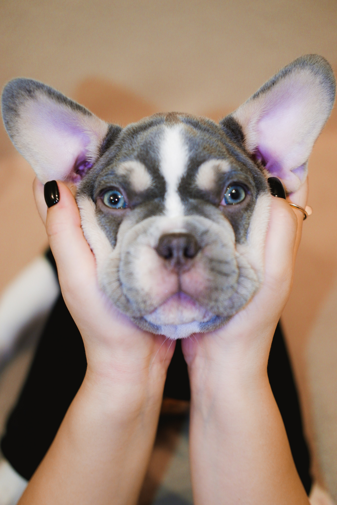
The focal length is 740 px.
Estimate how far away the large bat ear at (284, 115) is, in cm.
50.0
